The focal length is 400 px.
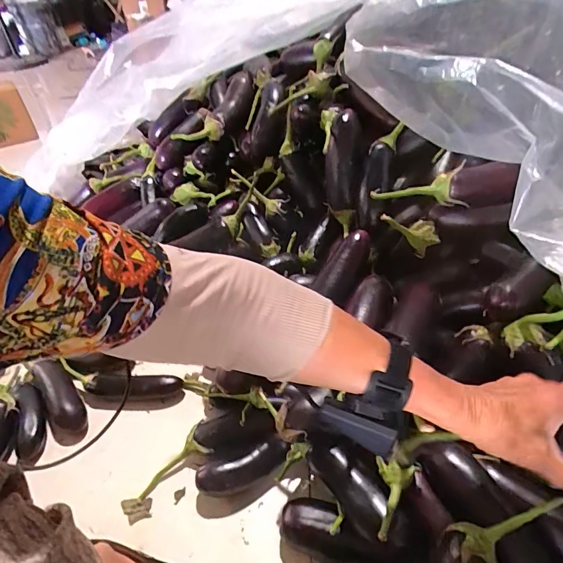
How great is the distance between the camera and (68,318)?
218mm

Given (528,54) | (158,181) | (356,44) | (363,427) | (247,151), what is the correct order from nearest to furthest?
(363,427) → (528,54) → (356,44) → (247,151) → (158,181)

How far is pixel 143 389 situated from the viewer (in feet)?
2.26

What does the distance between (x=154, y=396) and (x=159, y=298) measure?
0.51 metres

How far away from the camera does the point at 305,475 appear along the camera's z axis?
0.60 metres

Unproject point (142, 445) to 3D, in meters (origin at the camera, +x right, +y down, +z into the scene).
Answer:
(-0.228, 0.269, 0.648)

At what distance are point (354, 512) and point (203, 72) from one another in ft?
3.44

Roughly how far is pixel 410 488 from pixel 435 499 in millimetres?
28

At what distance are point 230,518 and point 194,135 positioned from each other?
720mm

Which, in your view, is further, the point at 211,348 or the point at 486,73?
the point at 486,73

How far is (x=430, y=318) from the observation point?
601mm

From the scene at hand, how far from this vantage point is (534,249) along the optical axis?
474 mm

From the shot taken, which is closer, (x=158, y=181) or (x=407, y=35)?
(x=407, y=35)

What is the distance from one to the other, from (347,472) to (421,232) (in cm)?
34.3

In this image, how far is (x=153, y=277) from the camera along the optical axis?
243 mm

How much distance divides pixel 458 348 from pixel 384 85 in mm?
438

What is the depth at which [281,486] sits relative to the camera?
58.3cm

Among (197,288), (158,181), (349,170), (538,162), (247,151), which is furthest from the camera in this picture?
(158,181)

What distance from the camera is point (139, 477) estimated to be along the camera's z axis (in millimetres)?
606

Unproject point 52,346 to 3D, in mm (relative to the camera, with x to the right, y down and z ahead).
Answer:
(-133, 38, 230)

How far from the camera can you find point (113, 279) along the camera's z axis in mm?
222

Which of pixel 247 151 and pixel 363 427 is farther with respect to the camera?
pixel 247 151

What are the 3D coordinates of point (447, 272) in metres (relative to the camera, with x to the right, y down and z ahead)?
(0.261, -0.014, 0.624)
